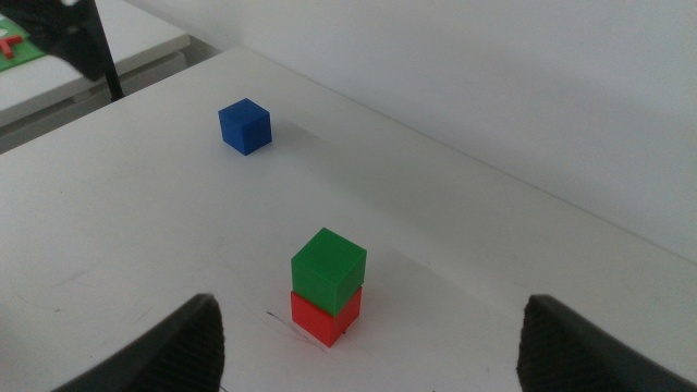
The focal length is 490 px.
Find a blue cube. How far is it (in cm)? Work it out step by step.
Location: (245, 119)
Edges: (222, 138), (269, 114)
Apparent size = √((269 − 222)² + (138 − 114)²) = 53 px
Physical size ≈ 7.5 cm
Distance from the camera = focal length × physical size ÷ apparent size = 490 × 7.5 ÷ 53 = 69.3 cm
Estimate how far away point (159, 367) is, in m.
0.081
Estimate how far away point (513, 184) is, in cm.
66.5
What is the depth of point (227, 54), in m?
0.880
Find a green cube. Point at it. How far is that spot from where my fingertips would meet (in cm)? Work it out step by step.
Where the fingertips would meet: at (376, 326), depth ≈ 11.9 cm
Green cube: at (328, 265), depth ≈ 43.1 cm
Ahead = object depth − fingertip depth = 43.1 − 11.9 = 31.2 cm
Right of the fingertips ≈ -2.4 cm
Down from the fingertips ≈ 3.0 cm
Straight-line distance = √(ahead² + right² + down²) = √(31.2² + (-2.4)² + 3.0²) = 31.4 cm
